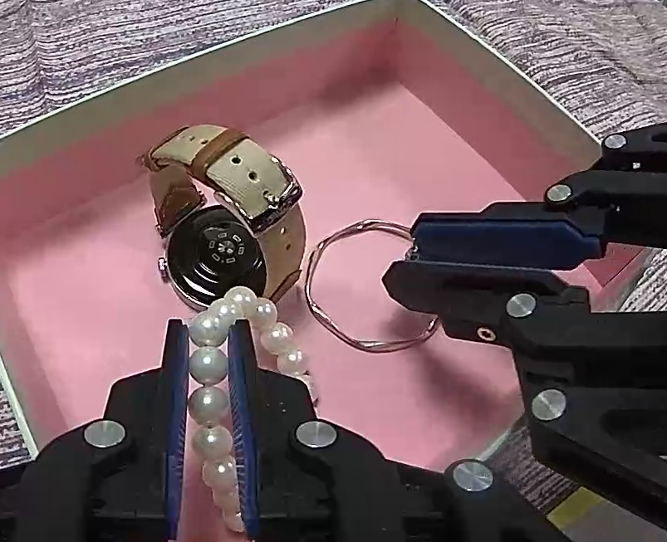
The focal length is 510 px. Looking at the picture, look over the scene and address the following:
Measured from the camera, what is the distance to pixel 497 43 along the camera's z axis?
26.8 centimetres

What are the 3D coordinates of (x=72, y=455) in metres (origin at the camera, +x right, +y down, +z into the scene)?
(-0.039, 0.031, 0.070)

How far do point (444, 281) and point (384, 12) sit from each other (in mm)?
128

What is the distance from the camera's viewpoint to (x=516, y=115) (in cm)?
19.0

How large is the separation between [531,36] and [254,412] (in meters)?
0.28

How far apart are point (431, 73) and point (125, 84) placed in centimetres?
13.5

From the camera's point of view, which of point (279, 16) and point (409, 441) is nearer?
point (409, 441)

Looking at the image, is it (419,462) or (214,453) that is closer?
(214,453)

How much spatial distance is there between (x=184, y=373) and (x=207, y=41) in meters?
0.19

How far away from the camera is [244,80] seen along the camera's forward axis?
177 millimetres

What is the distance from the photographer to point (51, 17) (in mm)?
221

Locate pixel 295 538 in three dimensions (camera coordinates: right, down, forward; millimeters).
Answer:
(-4, 42, 73)

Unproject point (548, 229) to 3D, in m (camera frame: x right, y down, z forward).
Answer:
(0.058, -0.009, 0.128)

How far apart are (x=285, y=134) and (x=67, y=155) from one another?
0.09m

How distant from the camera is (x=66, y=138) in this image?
0.14m

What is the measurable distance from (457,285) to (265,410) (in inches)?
2.60

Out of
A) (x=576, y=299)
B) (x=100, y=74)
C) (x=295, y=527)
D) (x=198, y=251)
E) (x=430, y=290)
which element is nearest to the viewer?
(x=295, y=527)

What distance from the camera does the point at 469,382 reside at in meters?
0.17

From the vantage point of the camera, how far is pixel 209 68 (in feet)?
0.53

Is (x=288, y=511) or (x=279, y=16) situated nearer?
(x=288, y=511)

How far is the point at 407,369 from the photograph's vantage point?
0.17 metres

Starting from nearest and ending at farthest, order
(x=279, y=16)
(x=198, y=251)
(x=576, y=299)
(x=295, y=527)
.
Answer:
(x=295, y=527)
(x=576, y=299)
(x=198, y=251)
(x=279, y=16)

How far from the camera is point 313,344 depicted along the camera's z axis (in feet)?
0.55
